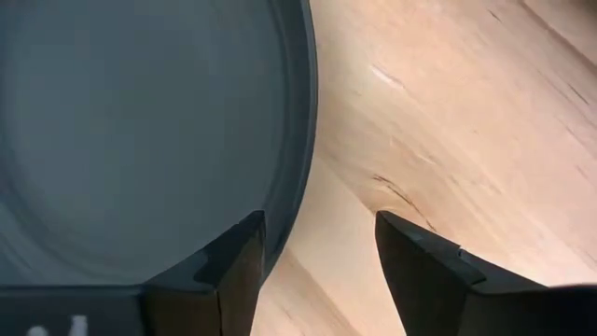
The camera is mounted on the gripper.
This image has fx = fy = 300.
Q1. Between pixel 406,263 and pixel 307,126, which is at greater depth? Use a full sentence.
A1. Of pixel 406,263 and pixel 307,126, the one with the larger depth is pixel 307,126.

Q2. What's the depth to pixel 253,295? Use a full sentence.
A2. The distance from the camera to pixel 253,295 comes out to 3.4 inches.

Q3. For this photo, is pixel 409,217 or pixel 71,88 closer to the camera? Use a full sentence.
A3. Of pixel 409,217 and pixel 71,88, nearest the camera position is pixel 409,217.

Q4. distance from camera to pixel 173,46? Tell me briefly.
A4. From the lens, pixel 173,46 is about 5.5 inches away.

